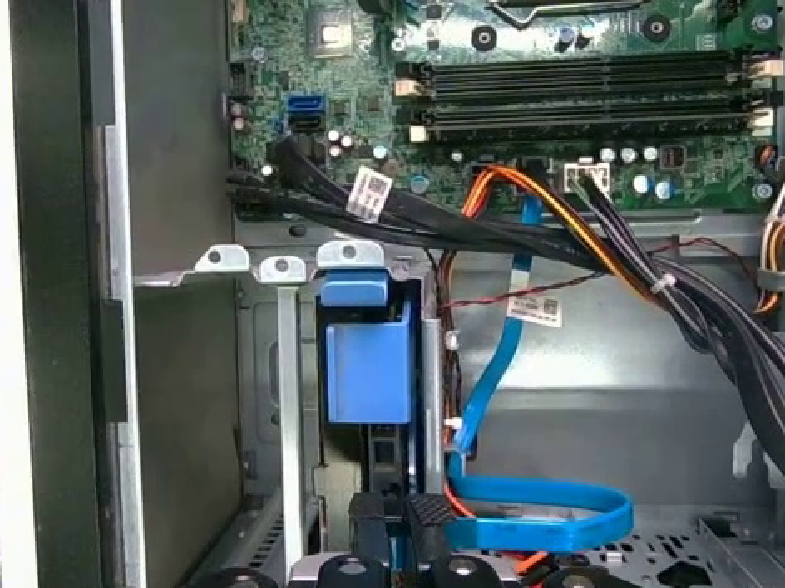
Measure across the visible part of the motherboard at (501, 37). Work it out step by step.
Real size ~ 24.5 cm
Edge pixels: (230, 37), (777, 37)
Apparent size = 777 - 230 = 547 px
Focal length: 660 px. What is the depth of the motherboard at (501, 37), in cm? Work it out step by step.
Distance from the camera = focal length * real size / apparent size = 660 * 24.5 / 547 = 29.6 cm
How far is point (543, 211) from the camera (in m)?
0.266
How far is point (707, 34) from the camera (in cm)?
28.7
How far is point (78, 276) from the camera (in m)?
0.163
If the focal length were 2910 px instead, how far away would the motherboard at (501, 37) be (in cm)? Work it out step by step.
Distance from the camera = focal length * real size / apparent size = 2910 * 24.5 / 547 = 130.3 cm
